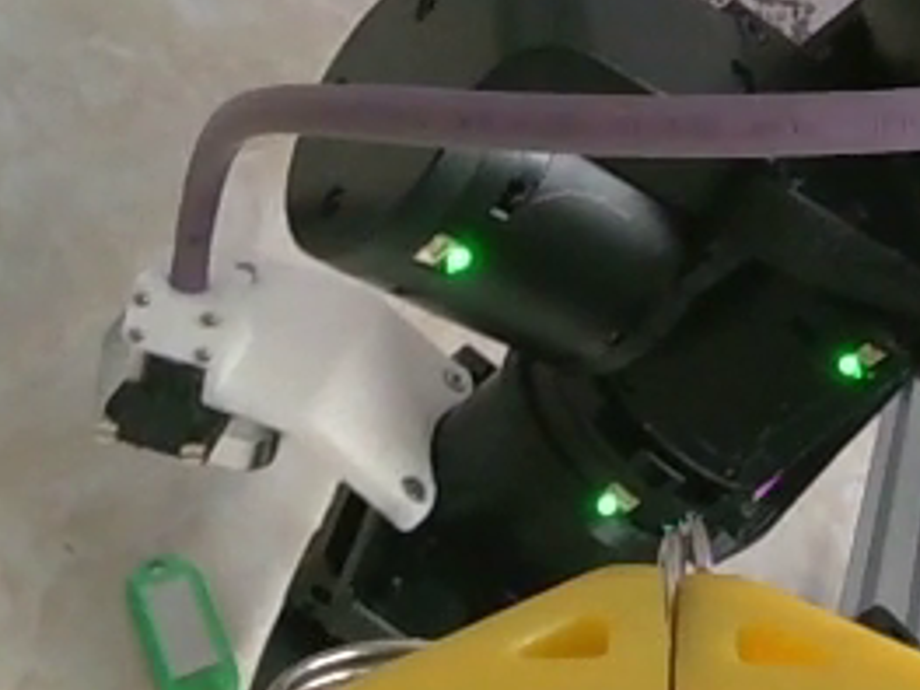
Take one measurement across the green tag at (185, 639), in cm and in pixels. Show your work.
Real size ≈ 2.2 cm
Endpoints: (146, 652), (226, 626)
Apparent size = √((226 - 146)² + (652 - 626)²) = 84 px
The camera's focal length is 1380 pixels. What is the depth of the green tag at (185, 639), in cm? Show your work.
Distance = focal length · real size / apparent size = 1380 · 2.2 / 84 = 36.1 cm
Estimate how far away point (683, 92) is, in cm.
22.2
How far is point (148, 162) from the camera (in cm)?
48.5
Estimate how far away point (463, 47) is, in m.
0.223
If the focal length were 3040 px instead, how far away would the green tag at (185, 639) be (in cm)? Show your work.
Distance = focal length · real size / apparent size = 3040 · 2.2 / 84 = 79.6 cm
